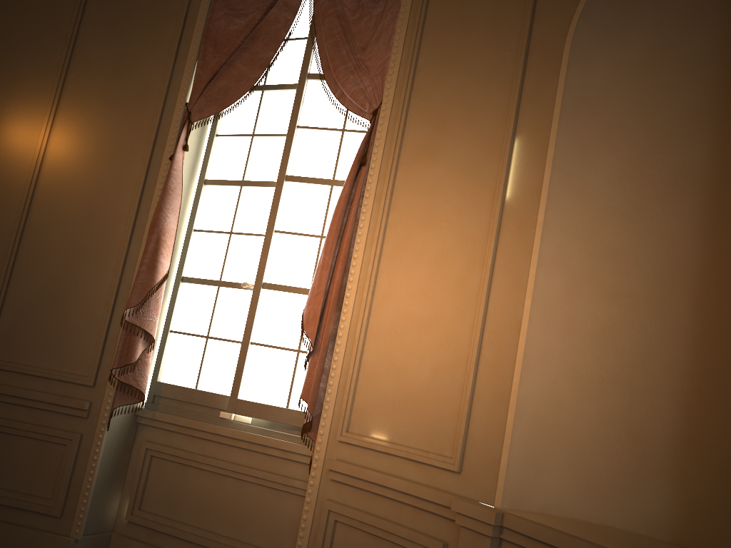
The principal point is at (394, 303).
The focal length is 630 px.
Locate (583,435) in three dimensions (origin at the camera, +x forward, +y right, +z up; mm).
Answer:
(2351, 701, -492)

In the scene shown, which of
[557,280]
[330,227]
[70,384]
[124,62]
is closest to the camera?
[557,280]

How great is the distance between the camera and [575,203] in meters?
2.46

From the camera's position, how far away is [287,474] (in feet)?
10.8

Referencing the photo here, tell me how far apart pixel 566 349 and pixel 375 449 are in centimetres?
92

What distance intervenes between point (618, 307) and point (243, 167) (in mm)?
2418

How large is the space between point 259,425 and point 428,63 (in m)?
2.06

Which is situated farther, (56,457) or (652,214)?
(56,457)

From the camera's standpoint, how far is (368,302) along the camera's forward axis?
2.95 meters

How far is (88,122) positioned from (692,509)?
375 centimetres

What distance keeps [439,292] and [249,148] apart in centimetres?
179

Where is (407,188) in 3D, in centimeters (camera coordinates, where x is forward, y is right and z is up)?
(299, 6, 54)

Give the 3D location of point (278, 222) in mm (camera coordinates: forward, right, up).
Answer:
(3514, -644, 446)

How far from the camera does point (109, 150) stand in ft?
12.4

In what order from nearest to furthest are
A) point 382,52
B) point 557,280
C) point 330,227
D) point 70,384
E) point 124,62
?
point 557,280 → point 330,227 → point 382,52 → point 70,384 → point 124,62

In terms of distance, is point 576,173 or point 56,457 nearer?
point 576,173

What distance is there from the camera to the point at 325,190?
11.4ft

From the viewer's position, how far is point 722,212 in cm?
230

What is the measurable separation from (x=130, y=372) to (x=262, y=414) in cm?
78

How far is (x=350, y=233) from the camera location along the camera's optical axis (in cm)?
310

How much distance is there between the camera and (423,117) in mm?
3031

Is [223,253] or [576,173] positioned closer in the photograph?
[576,173]

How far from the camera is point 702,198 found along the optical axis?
236cm
